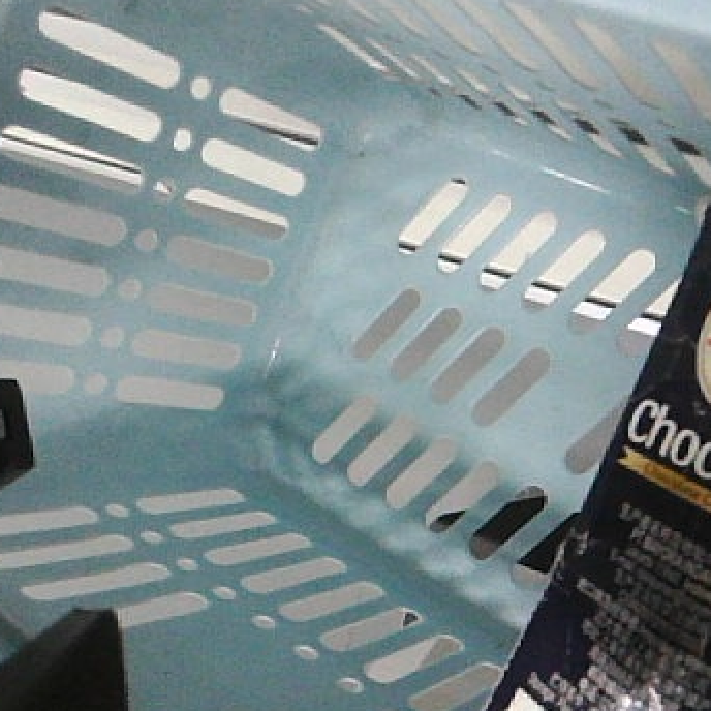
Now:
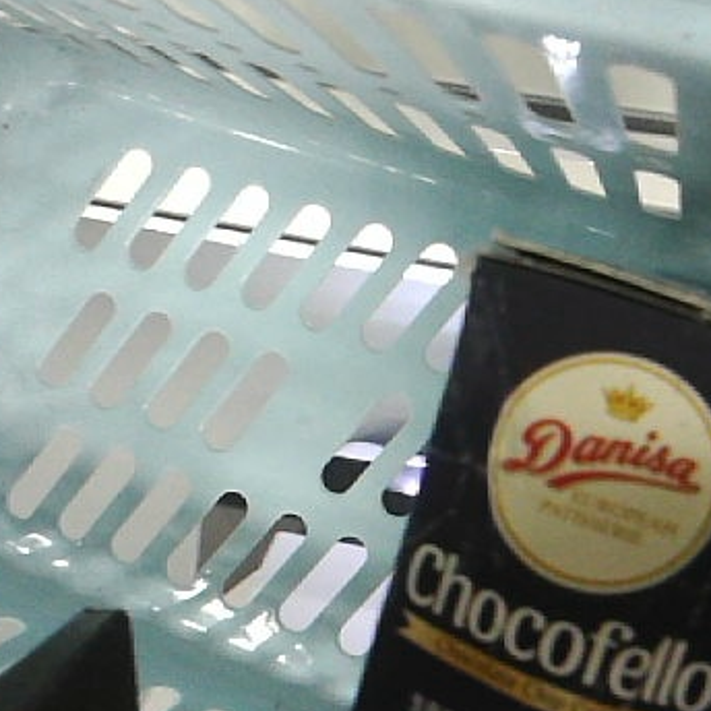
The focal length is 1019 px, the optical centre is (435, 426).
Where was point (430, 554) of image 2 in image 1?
[648, 407]
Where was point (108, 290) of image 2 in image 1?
[417, 287]
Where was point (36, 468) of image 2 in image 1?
[337, 423]
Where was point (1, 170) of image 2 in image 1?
[350, 185]
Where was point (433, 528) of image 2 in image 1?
[652, 388]
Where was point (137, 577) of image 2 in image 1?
[401, 522]
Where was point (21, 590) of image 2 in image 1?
[311, 517]
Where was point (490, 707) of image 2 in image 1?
[679, 512]
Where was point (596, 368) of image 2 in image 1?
out of view
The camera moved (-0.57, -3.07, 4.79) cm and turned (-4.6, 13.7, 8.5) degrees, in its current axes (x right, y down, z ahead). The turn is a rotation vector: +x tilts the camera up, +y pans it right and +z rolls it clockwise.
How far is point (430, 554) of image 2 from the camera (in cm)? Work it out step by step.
Match in image 1: (648, 407)
Lens distortion: small
With the camera's turn undone = (648, 407) rotated by (4.6, -13.7, -8.5) degrees = (391, 313)
Disparity in y = 313 - 554 = -241 px
Pixels from centre = 313 - 426 = -113 px
Depth = (focal length × move down - pixels from centre × move ahead) / disparity = (1019 × (-3.07) - (-113) × 4.79) / (-241) = (-3128.33 - (-541.27)) / (-241) = -2587.06 / (-241) = 10.7 cm
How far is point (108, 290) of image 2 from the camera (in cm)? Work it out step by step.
Match in image 1: (417, 287)
Lens distortion: small
With the camera's turn undone = (417, 287) rotated by (4.6, -13.7, -8.5) degrees = (138, 219)
Disparity in y = 219 - 290 = -71 px
Pixels from centre = 219 - 426 = -207 px
Depth = (focal length × move down - pixels from centre × move ahead) / disparity = (1019 × (-3.07) - (-207) × 4.79) / (-71) = (-3128.33 - (-991.53)) / (-71) = -2136.8 / (-71) = 30.1 cm
